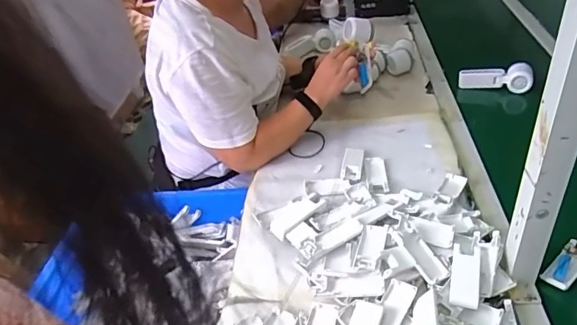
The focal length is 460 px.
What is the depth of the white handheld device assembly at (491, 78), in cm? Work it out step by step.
Opposite edges: (458, 78), (534, 78)
Real span ~ 18.4 cm
Apparent span = 534 - 458 = 76 px
Distance from the camera = focal length * real span / apparent span = 460 * 18.4 / 76 = 111.4 cm
